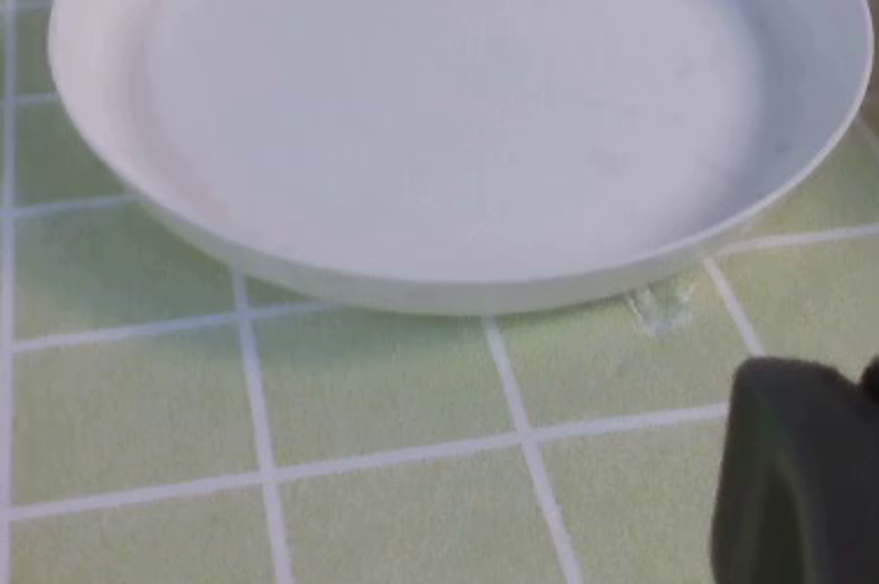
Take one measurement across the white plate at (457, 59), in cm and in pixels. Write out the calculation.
Physical size ≈ 18.0 cm
Edge pixels: (52, 58), (870, 58)
Apparent size = 870 - 52 = 818 px
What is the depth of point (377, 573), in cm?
24.4
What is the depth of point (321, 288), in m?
0.28
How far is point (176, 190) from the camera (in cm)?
31.3
